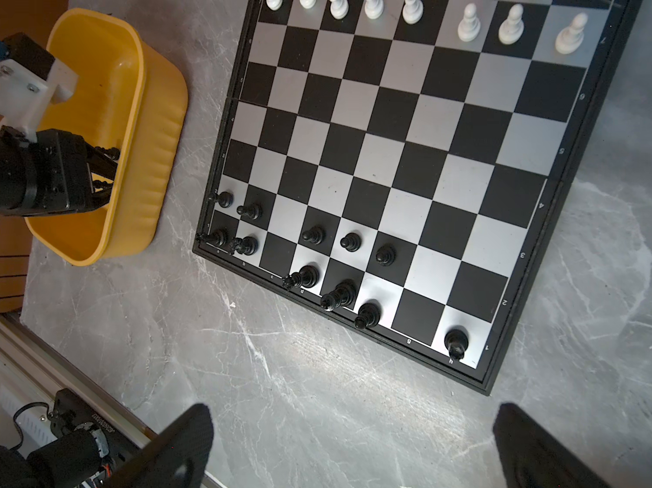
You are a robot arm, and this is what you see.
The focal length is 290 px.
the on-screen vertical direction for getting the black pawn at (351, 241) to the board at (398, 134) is up
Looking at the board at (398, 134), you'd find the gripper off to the left in this shot.
